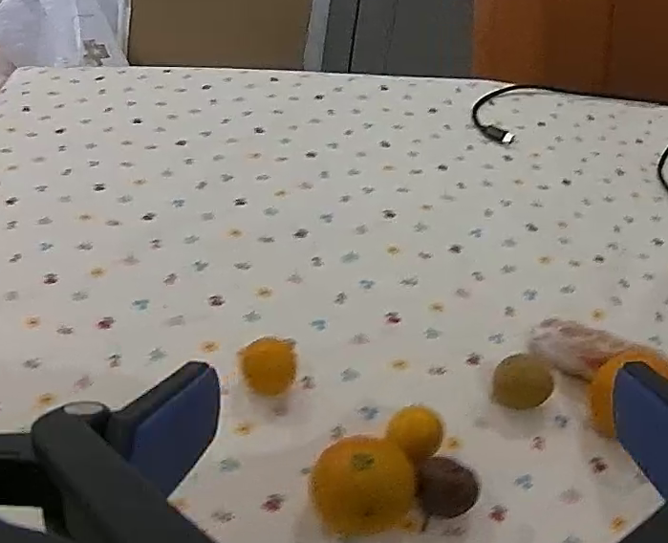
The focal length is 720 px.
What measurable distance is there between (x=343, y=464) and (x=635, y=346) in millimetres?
166

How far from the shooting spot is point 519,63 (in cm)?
62.7

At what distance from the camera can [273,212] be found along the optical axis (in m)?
0.42

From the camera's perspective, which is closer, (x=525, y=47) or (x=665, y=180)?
(x=665, y=180)

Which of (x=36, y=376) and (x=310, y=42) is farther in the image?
(x=310, y=42)

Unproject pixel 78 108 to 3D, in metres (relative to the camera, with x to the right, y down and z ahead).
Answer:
(-0.191, -0.116, 0.494)

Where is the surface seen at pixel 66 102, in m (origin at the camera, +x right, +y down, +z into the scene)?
(-0.203, -0.121, 0.498)

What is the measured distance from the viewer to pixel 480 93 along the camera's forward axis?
572 mm

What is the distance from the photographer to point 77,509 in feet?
0.27

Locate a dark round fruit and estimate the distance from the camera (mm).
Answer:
[449, 488], 260 mm

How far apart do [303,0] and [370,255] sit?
54.46 inches

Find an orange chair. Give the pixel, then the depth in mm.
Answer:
(618, 5), 735 mm

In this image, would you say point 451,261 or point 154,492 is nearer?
point 154,492

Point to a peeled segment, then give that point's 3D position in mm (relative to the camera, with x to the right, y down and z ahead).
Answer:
[572,347], at (113, 38, 326)

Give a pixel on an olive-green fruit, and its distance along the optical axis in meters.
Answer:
(523, 380), 0.308 meters

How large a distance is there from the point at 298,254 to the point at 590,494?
0.650 feet

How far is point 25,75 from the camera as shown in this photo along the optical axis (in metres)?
0.54

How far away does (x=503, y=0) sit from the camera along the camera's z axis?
2.019 feet

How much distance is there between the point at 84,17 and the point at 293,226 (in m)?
1.36

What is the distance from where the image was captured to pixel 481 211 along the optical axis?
438mm

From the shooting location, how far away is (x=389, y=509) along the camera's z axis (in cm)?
24.7
